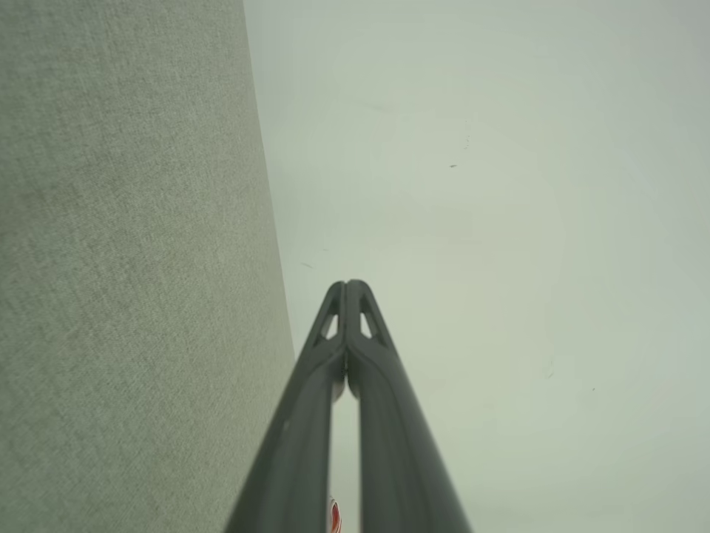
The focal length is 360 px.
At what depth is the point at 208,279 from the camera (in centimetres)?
28.0

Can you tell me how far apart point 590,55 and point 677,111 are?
130 mm

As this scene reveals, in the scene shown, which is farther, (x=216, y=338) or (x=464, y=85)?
(x=464, y=85)

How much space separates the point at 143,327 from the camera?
0.654ft

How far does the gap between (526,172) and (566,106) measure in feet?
0.283

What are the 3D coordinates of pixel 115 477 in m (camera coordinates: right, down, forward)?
(-0.126, 0.111, 0.175)

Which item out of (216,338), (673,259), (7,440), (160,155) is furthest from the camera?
(673,259)

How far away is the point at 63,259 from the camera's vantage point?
0.150 metres

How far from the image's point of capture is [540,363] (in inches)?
23.28

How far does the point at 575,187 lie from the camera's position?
0.480 meters

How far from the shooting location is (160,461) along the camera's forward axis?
8.29 inches

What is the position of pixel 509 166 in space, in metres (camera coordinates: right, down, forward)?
(0.203, -0.130, 0.480)

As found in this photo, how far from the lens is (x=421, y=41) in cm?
43.7

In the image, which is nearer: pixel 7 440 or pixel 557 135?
pixel 7 440

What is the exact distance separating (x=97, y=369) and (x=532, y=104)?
511mm

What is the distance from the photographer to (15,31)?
5.09 inches

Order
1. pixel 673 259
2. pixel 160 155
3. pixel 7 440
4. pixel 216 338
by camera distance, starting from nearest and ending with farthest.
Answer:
pixel 7 440 < pixel 160 155 < pixel 216 338 < pixel 673 259

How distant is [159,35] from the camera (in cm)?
22.8

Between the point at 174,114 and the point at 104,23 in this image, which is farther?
the point at 174,114

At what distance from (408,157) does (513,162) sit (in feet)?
0.446

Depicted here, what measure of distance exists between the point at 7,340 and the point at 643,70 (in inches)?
24.10

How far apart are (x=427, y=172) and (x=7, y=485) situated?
0.485 m

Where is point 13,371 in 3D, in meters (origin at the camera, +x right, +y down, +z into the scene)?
(-0.131, 0.040, 0.127)
